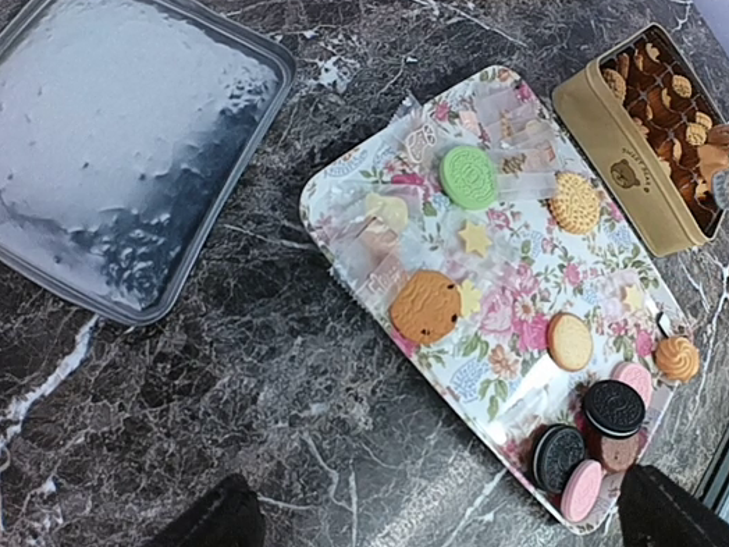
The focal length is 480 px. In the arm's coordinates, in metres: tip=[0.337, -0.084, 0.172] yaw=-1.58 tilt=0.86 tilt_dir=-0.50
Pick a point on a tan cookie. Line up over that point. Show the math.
Tan cookie: at (426, 308)
Where the gripper would land: (294, 441)
Error right in the image ≈ 0.070 m
Error up in the image ≈ 0.075 m
Image right, in the arm's axes = (cos(yaw), sin(yaw)) = (cos(-1.58), sin(-1.58)) = (-0.009, -1.000)
Image up, in the arm's axes = (-sin(yaw), cos(yaw)) = (1.000, -0.009)
Move = error right * image right + error up * image up = 0.070 * (-0.009, -1.000) + 0.075 * (1.000, -0.009) = (0.074, -0.071) m
Goal = tip + move = (0.337, -0.084) + (0.074, -0.071) = (0.411, -0.155) m
Distance to move = sqrt(0.074^2 + (-0.071)^2) = 0.103 m
Lined up before the move (within 0.02 m)? 0.103 >= 0.02, so no
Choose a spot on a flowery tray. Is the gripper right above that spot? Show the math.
Flowery tray: at (494, 372)
Where the gripper would land: (294, 441)
Error right in the image ≈ 0.122 m
Error up in the image ≈ 0.039 m
Image right, in the arm's axes = (cos(yaw), sin(yaw)) = (cos(-1.58), sin(-1.58)) = (-0.009, -1.000)
Image up, in the arm's axes = (-sin(yaw), cos(yaw)) = (1.000, -0.009)
Move = error right * image right + error up * image up = 0.122 * (-0.009, -1.000) + 0.039 * (1.000, -0.009) = (0.038, -0.122) m
Goal = tip + move = (0.337, -0.084) + (0.038, -0.122) = (0.375, -0.206) m
Distance to move = sqrt(0.038^2 + (-0.122)^2) = 0.128 m
Lined up (within 0.02 m)? 0.128 >= 0.02, so no
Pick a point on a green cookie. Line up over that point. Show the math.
Green cookie: at (466, 170)
Where the gripper would land: (294, 441)
Error right in the image ≈ 0.099 m
Error up in the image ≈ 0.166 m
Image right, in the arm's axes = (cos(yaw), sin(yaw)) = (cos(-1.58), sin(-1.58)) = (-0.009, -1.000)
Image up, in the arm's axes = (-sin(yaw), cos(yaw)) = (1.000, -0.009)
Move = error right * image right + error up * image up = 0.099 * (-0.009, -1.000) + 0.166 * (1.000, -0.009) = (0.165, -0.100) m
Goal = tip + move = (0.337, -0.084) + (0.165, -0.100) = (0.502, -0.184) m
Distance to move = sqrt(0.165^2 + (-0.100)^2) = 0.193 m
Lined up before the move (within 0.02 m)? 0.193 >= 0.02, so no
